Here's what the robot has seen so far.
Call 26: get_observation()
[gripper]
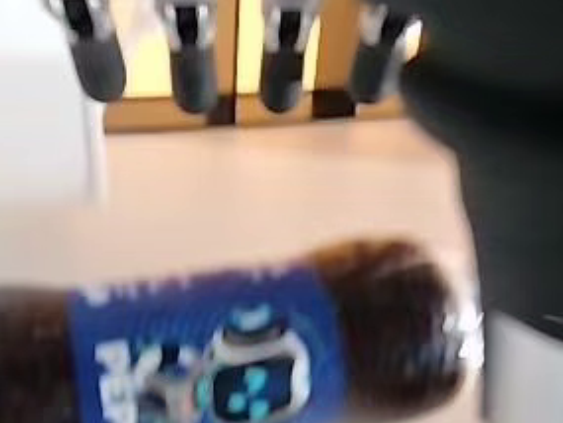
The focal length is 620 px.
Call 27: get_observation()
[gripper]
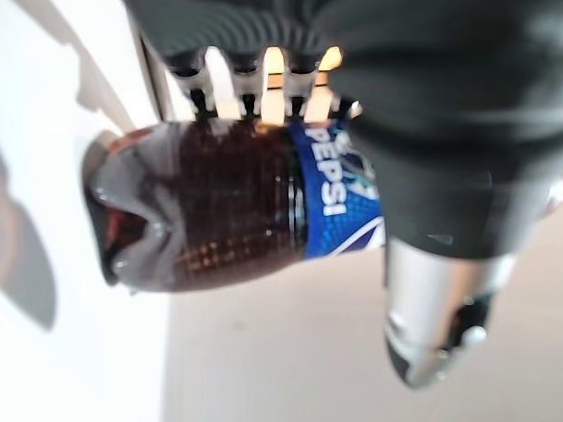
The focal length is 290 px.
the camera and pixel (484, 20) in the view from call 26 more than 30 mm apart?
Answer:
Yes
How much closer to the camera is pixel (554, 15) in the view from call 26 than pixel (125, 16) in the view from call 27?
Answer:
171 mm
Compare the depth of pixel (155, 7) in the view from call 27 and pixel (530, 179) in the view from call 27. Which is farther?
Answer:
Pixel (155, 7) in the view from call 27
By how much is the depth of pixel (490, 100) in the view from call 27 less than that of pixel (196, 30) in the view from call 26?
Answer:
137 mm
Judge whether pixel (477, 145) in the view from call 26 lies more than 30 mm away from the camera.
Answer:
Yes
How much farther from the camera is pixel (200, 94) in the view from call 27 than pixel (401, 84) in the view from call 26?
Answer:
70 mm
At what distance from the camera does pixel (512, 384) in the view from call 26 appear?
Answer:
Roughly 93 mm
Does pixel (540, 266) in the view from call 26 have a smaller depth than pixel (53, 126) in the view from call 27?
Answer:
Yes
